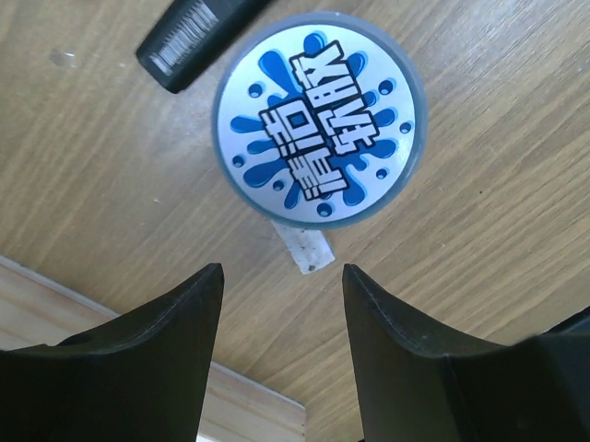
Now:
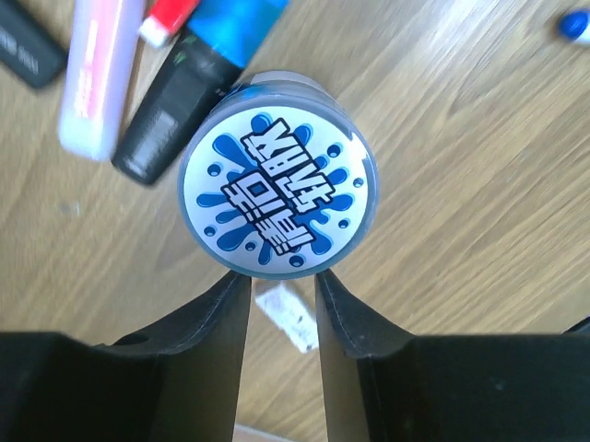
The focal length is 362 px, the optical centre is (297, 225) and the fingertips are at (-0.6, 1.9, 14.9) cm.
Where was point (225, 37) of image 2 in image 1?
out of view
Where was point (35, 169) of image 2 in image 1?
[27, 3]
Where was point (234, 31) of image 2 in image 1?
out of view
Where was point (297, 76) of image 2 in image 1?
out of view
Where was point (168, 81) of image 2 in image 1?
out of view
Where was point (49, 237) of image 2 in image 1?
[36, 95]
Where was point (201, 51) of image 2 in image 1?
out of view
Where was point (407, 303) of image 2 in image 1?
[440, 228]
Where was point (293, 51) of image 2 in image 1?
out of view
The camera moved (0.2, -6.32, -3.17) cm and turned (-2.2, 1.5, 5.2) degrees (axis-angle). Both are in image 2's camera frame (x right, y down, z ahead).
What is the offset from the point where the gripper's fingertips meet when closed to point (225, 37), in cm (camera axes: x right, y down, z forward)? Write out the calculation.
Match in image 1: out of view, so can't triangulate
Depth by eye ≈ 13.8 cm
Right of the camera = (x - centre x) × depth / focal length = (225 - 297) × 13.8 / 362 = -2.7 cm
Down from the camera = (y - centre y) × depth / focal length = (37 - 225) × 13.8 / 362 = -7.2 cm
Offset = (right, down, depth) - fingertips = (-2.7, -7.2, 13.8) - (-0.6, 1.9, 14.9) = (-2.1, -9.1, -1.1) cm
Between the fingers? no
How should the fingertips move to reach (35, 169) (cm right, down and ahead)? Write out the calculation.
Match in image 1: (27, 3)
Lens distortion: small
With the camera's turn undone = (27, 3) rotated by (2.2, -1.5, -5.2) degrees = (-15, 6)
Parallax in y = 6 - 169 = -163 px
Pixels from centre = 6 - 225 = -219 px
Depth = (focal length × move down - pixels from centre × move ahead) / parallax = (362 × (-6.32) - (-219) × (-3.17)) / (-163) = (-2287.84 - 694.23) / (-163) = -2982.07 / (-163) = 18.3 cm
Right of the camera ≈ -13.4 cm
Down from the camera ≈ -2.8 cm
Offset = (right, down, depth) - fingertips = (-13.4, -2.8, 18.3) - (-0.6, 1.9, 14.9) = (-12.8, -4.7, 3.4) cm
Between the fingers? no
